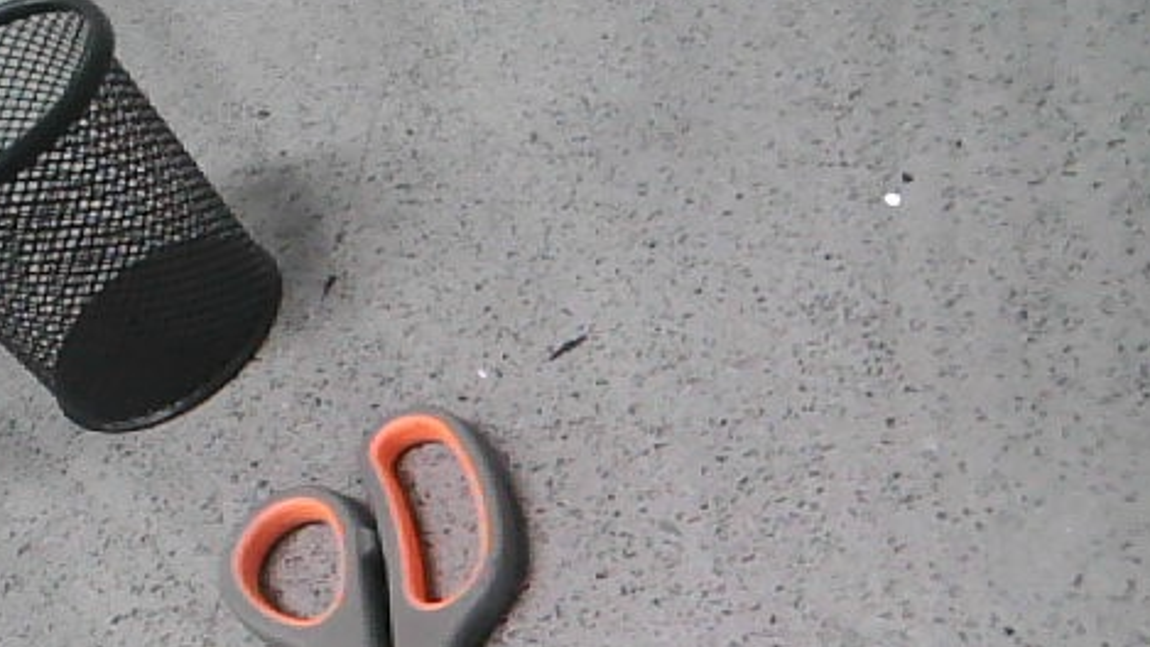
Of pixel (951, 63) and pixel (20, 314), pixel (951, 63) is lower.
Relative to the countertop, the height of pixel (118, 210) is 63 millimeters.
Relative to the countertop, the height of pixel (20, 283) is 61 millimeters.
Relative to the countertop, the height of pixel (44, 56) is 86 millimeters.
